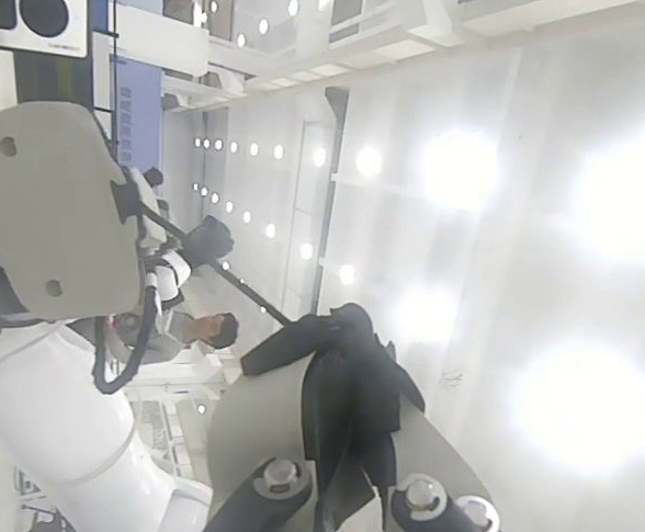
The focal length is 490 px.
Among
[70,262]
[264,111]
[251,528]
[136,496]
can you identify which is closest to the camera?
[251,528]

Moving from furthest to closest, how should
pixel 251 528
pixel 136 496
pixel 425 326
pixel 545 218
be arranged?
1. pixel 425 326
2. pixel 545 218
3. pixel 136 496
4. pixel 251 528

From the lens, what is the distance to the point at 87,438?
34.3 cm

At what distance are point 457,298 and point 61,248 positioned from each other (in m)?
5.264

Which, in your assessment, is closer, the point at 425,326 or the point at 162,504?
the point at 162,504

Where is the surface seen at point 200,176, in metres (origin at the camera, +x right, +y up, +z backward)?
(-1.714, 1.163, -7.710)

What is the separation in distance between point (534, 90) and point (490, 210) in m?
1.164

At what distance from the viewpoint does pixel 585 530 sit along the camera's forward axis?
10.320 ft

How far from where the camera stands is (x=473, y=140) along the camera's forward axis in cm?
551.7

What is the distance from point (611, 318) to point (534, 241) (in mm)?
1091

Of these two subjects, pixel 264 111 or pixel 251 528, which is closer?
pixel 251 528

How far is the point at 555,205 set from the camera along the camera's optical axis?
171.91 inches

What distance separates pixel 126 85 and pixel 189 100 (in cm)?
115.2

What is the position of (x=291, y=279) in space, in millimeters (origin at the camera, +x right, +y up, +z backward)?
(-410, -270, -7117)

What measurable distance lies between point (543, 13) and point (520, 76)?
634 mm

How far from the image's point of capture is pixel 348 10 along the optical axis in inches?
273.07

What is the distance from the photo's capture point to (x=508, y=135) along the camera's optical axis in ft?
16.799

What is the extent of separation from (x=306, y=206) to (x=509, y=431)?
4170mm

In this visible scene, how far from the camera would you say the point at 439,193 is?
18.443 feet

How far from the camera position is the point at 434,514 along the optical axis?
8.2 centimetres

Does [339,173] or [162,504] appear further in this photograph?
[339,173]

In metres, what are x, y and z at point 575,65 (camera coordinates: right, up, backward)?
(2.347, 1.755, -4.801)

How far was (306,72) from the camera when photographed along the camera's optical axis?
23.042ft
